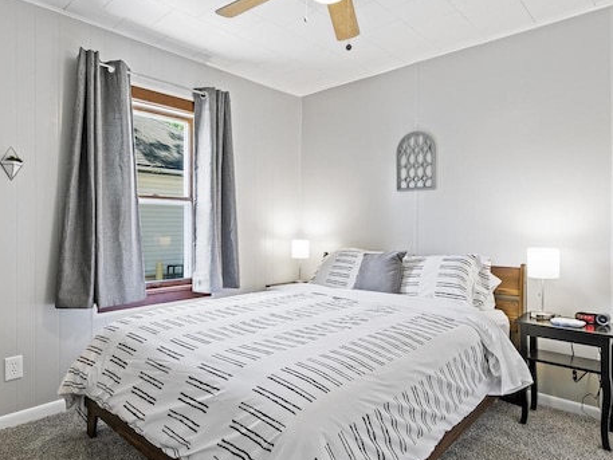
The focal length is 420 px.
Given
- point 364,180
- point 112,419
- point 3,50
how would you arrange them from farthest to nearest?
point 364,180 > point 3,50 > point 112,419

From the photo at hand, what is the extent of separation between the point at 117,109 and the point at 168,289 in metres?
1.45

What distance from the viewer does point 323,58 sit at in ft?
11.3

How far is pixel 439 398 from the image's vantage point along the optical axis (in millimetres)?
1838

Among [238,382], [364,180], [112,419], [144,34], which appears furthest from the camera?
[364,180]

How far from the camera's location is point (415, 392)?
1.71 meters

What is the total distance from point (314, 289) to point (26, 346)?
194cm

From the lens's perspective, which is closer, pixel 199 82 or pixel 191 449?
pixel 191 449

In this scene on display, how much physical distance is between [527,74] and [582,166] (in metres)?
0.76

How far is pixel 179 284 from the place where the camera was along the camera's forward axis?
3492 mm

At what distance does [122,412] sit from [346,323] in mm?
1129

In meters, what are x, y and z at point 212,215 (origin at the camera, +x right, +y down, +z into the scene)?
(-0.78, -0.12, 3.43)

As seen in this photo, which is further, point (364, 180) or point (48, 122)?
point (364, 180)

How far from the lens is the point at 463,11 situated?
2.70 m

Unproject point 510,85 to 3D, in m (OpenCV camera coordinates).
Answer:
(1.49, -1.06, 3.06)

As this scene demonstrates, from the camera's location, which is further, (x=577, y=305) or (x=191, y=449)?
(x=577, y=305)

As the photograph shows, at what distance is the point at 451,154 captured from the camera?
3.36 metres

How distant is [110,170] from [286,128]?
1997 mm

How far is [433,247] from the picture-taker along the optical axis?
345 cm

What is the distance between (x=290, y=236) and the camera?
4365 millimetres

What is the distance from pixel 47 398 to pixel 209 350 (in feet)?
5.34

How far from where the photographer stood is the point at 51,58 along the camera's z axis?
8.62 feet

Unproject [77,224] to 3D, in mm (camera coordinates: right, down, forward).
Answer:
(-1498, -37, 2674)
